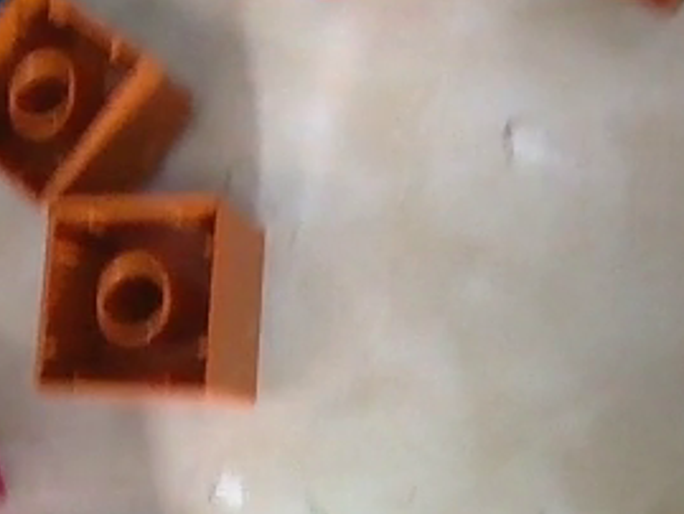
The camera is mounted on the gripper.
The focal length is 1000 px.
What's the distance from my viewpoint to the spot at pixel (161, 466) (cm)? No need to be exact. Number only.
18

Please report the distance between the lens and the spot at pixel (222, 344). I need it in cm. No need to be exact. Number only.
16

Straight-line distance, the spot at pixel (565, 39) to the spot at pixel (161, 466) (cm)? No need to be exact. Number only.
10

The spot at pixel (227, 255) — depth (cm)? No need to be exact. Number only.
16

how far apart the spot at pixel (118, 64) and the spot at pixel (514, 82)
I need it in cm. No need to be exact. Number only.
7

Estimate how far from the lens the spot at pixel (118, 64) is. I need it in cm. No need to be exact. Number only.
17

Can you tell how far the spot at pixel (565, 39) is from the camera (cm)? No need to be exact. Number only.
17

